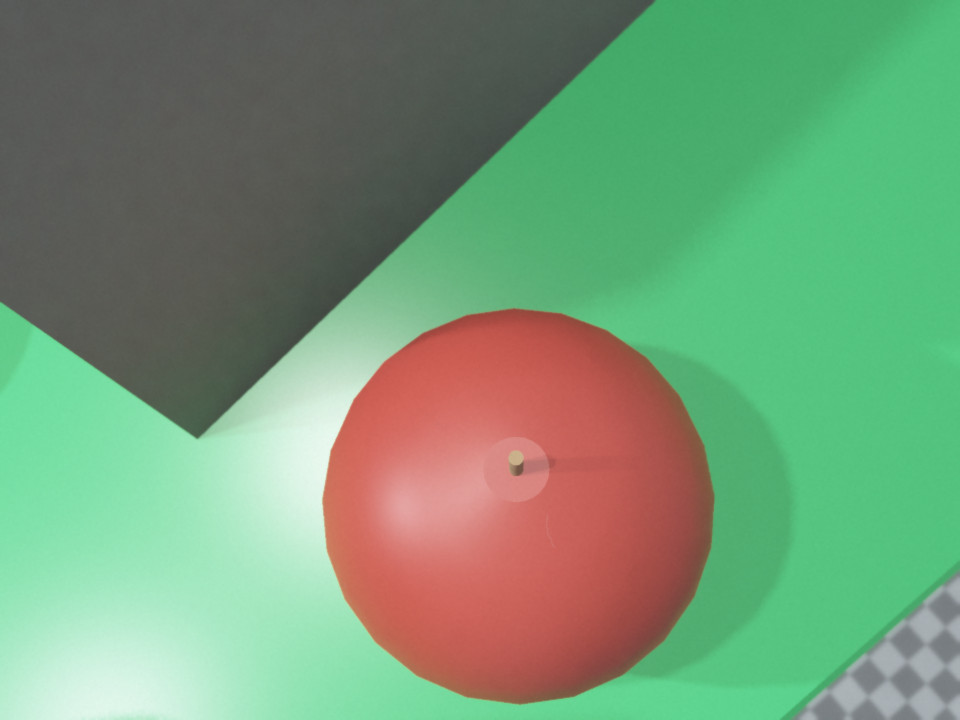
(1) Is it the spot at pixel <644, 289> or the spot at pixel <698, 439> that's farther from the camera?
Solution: spot at pixel <644, 289>
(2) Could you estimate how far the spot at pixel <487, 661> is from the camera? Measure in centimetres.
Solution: 18.3
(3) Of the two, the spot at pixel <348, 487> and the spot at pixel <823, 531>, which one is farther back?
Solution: spot at pixel <823, 531>
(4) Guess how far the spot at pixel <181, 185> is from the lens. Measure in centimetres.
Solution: 17.6
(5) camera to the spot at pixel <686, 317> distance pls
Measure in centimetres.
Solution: 26.3
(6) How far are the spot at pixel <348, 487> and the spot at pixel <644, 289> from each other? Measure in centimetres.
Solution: 10.8
